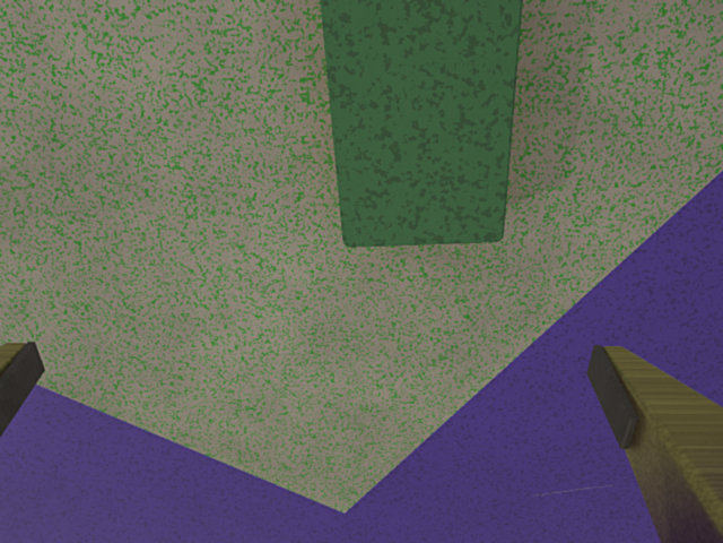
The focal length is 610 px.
the sponge at (421, 117) depth (metres): 0.222
the point at (464, 264) observed depth (metres): 0.287
point-to-point distance the sponge at (421, 117)–the point at (373, 214) (metres): 0.044
Distance (the point at (400, 376), the point at (507, 96)) (metres): 0.167
